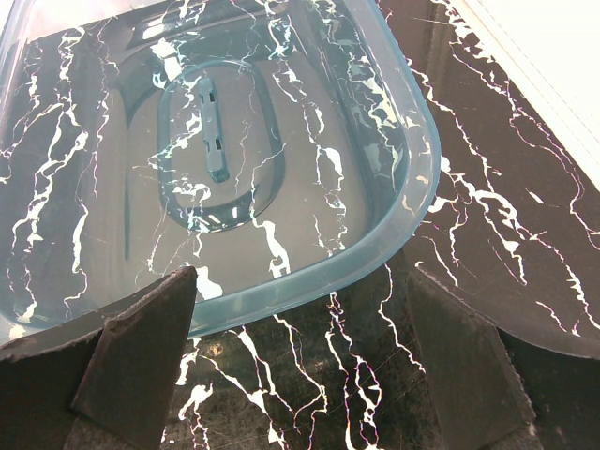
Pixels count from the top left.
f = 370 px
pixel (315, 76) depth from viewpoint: 12in
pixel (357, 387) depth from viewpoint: 8in
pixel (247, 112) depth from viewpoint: 12in
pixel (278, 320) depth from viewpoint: 9in
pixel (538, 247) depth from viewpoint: 8in
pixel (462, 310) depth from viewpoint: 4in
